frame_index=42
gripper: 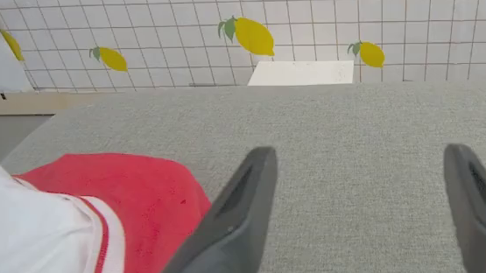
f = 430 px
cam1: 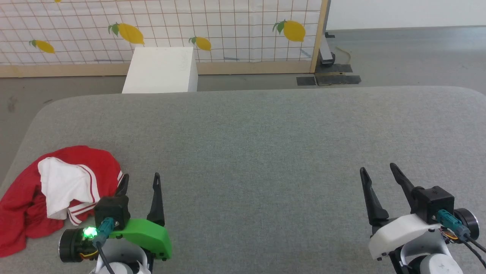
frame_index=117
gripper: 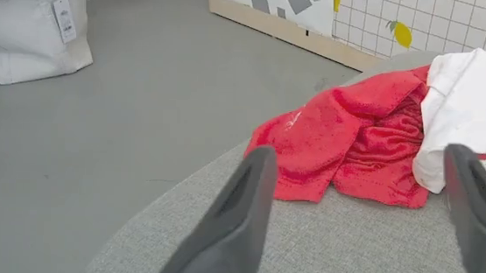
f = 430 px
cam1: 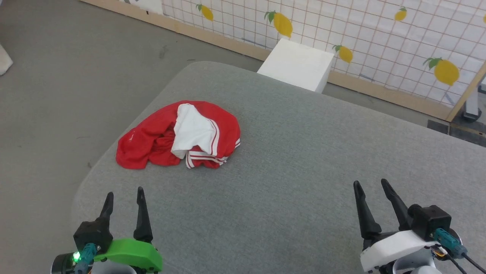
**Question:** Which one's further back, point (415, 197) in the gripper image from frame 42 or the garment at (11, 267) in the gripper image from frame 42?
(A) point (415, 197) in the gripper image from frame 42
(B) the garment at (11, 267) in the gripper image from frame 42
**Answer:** A

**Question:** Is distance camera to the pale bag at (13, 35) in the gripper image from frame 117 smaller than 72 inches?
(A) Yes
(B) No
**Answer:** A

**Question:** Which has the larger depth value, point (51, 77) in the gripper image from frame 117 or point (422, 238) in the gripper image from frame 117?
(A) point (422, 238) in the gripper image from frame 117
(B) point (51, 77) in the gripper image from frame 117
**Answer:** B

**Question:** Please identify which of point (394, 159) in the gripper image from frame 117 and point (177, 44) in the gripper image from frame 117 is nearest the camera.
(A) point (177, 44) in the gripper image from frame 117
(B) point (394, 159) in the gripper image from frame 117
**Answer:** B

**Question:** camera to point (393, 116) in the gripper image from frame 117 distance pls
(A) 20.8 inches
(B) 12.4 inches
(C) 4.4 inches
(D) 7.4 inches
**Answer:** B

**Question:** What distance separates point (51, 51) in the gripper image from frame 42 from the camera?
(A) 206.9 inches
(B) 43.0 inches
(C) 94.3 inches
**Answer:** B

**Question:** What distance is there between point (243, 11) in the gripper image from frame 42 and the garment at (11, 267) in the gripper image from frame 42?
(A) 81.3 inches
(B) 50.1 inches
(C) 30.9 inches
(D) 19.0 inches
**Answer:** C

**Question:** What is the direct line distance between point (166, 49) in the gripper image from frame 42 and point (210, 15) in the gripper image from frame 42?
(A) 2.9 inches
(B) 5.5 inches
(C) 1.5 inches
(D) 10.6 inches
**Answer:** B

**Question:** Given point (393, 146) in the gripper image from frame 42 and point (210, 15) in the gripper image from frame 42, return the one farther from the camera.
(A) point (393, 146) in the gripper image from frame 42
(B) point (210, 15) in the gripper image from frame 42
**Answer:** B

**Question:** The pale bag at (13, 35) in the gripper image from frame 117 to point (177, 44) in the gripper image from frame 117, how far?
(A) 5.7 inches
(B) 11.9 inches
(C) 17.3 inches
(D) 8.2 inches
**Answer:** C

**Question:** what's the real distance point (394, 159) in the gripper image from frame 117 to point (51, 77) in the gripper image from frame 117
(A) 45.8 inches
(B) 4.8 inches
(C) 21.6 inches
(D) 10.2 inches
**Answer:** A

